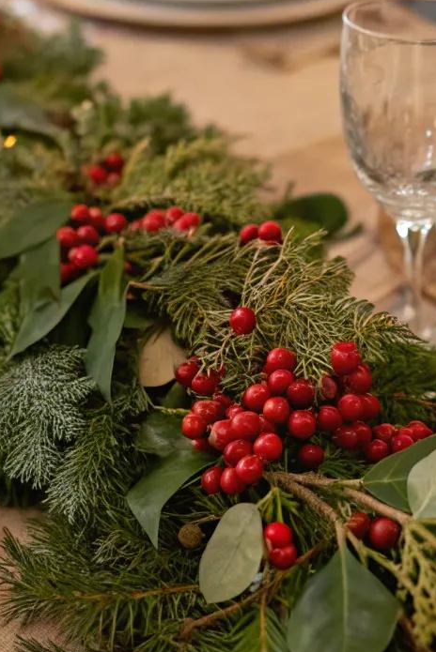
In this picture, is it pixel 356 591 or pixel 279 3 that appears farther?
pixel 279 3

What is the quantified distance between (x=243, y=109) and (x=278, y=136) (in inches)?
2.5

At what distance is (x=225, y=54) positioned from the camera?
1190mm

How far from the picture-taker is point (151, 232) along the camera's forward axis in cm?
70

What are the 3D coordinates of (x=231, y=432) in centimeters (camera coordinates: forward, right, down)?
(56, 1, 4)

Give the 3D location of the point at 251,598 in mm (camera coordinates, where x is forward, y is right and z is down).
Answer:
(519, 13, 104)

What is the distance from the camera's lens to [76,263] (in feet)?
2.25

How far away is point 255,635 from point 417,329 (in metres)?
0.28

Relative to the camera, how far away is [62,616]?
540 millimetres

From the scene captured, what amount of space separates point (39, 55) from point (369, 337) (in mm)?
517

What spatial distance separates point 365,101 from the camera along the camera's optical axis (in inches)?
26.3

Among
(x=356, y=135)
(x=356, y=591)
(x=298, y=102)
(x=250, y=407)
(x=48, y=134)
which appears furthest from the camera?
(x=298, y=102)

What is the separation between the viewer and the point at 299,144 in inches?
39.8

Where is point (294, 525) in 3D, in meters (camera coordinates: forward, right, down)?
(0.54, 0.03, 0.08)

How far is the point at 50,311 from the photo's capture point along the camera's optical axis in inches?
26.2

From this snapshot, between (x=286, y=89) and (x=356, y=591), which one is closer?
(x=356, y=591)

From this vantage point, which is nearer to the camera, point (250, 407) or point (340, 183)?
point (250, 407)

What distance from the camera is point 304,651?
0.47 metres

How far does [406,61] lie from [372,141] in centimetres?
5

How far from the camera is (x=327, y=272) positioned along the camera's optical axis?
0.62 meters

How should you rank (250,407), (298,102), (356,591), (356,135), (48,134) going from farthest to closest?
(298,102) → (48,134) → (356,135) → (250,407) → (356,591)

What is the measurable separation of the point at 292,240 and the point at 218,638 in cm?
22

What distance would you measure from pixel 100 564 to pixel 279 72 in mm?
671
